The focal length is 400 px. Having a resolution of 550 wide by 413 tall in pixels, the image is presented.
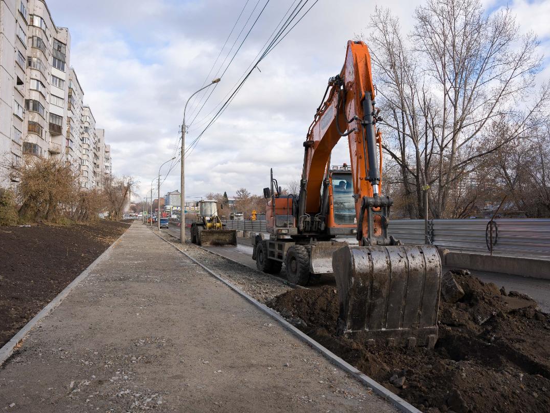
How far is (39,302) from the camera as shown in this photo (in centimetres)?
727

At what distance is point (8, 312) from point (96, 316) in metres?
1.39

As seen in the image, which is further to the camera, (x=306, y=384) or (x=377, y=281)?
(x=377, y=281)

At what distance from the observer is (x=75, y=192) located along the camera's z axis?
27991 millimetres

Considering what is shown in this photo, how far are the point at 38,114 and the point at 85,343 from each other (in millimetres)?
43409

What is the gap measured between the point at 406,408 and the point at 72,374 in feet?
10.3

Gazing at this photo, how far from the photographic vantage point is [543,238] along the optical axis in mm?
11514

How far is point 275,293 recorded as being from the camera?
30.1 ft

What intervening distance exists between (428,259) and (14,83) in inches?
1431

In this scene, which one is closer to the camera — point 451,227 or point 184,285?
point 184,285

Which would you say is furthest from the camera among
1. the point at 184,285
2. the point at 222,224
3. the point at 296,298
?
the point at 222,224

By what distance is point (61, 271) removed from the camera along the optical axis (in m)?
11.0

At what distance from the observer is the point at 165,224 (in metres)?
71.5

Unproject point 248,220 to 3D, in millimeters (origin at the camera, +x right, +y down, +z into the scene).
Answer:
(-2620, 1421, 40339)

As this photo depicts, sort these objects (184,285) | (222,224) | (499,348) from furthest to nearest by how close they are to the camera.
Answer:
(222,224)
(184,285)
(499,348)

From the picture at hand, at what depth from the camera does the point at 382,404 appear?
3390 millimetres

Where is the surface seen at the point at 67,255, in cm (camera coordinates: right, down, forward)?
(-736, 175, 1435)

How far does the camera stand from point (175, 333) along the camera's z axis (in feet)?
17.9

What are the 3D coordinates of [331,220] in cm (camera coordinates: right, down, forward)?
(146, 36, 1051)

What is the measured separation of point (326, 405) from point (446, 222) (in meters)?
13.5

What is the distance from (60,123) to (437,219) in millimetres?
47306

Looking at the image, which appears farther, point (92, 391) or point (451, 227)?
point (451, 227)

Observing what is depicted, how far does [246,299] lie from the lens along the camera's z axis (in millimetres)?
7702
